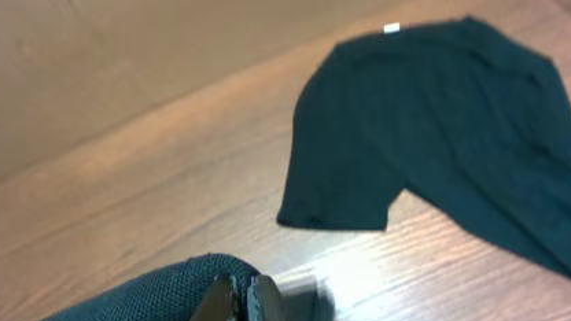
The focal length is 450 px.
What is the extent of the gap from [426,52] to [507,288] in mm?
363

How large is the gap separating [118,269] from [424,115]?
1.670 feet

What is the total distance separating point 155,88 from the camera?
766 mm

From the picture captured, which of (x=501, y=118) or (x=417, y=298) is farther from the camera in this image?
(x=501, y=118)

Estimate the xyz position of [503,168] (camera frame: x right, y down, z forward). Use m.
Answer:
(0.278, 0.008, 0.604)

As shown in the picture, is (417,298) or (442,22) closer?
(417,298)

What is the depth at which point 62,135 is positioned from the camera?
2.530ft

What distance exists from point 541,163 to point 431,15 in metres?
0.315

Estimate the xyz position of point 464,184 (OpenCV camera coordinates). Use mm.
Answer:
(232, 30, 610)

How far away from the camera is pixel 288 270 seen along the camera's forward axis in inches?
23.98

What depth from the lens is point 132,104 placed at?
776mm

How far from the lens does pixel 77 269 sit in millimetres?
676

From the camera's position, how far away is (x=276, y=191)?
2.205 ft

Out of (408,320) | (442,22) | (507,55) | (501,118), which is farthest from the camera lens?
(442,22)

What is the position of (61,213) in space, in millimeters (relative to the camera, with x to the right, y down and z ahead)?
(-386, 91, 735)

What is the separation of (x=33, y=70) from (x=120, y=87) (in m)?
0.139

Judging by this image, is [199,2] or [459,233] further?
[199,2]

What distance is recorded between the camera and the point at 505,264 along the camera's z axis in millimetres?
562

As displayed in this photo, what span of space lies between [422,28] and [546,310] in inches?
17.59

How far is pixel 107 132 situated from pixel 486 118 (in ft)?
2.067

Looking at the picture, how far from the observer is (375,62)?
2.413 ft

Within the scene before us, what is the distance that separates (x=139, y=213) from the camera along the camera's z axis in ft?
2.308

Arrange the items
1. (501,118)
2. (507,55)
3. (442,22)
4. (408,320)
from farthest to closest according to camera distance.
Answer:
(442,22) → (507,55) → (501,118) → (408,320)
